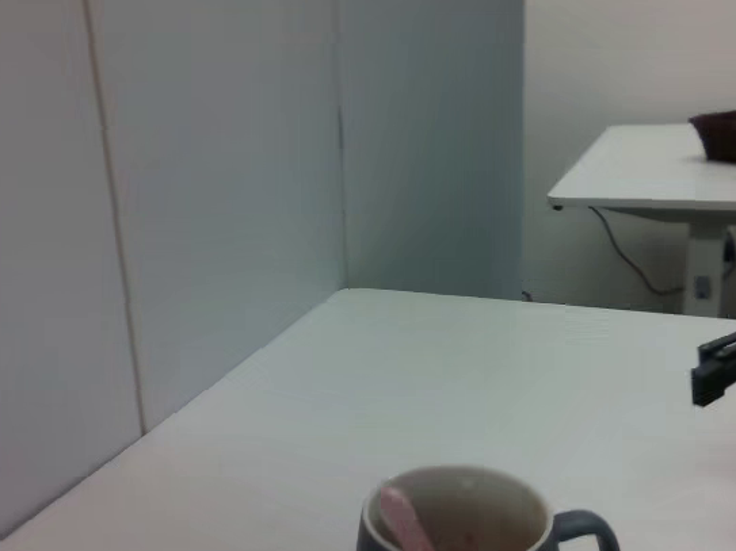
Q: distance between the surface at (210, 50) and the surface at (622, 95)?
1.88 metres
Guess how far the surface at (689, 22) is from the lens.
2.20 metres
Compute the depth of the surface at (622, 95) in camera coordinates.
2.30 metres
